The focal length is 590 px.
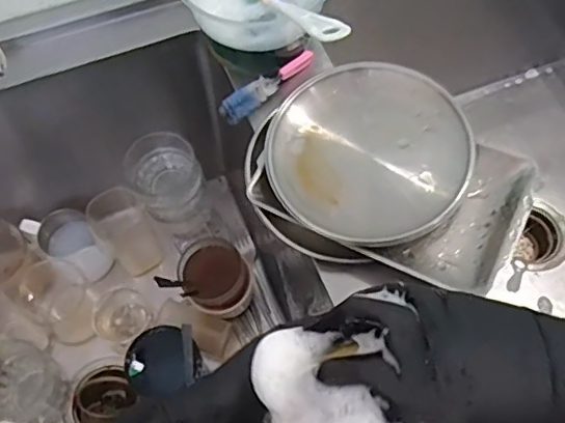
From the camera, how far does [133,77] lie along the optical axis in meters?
0.774

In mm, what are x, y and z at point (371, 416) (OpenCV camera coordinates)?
(35, 81, 233)

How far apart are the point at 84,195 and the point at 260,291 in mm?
260

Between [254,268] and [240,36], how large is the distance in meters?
0.331

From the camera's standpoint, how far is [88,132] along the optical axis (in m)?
0.778

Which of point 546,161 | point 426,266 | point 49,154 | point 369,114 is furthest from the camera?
point 546,161

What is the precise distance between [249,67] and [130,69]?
0.270m

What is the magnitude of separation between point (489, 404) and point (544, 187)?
70.4 centimetres

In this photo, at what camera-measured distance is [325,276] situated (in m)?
0.481

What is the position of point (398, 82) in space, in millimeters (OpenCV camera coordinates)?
(99, -111, 507)

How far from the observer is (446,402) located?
0.228m

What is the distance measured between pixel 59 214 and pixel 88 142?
0.108 m

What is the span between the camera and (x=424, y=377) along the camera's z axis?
9.16 inches

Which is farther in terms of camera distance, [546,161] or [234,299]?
[546,161]

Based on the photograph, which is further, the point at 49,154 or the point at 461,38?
the point at 461,38

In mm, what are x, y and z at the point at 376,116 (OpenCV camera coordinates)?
(82, -82, 512)

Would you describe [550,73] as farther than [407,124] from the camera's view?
Yes

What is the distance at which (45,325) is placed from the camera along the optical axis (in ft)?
2.385

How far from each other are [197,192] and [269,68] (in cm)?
21.1

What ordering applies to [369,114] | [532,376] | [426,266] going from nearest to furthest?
1. [532,376]
2. [426,266]
3. [369,114]

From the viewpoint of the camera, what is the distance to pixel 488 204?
1.586 ft

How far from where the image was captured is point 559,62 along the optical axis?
901mm

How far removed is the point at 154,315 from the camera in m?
0.723
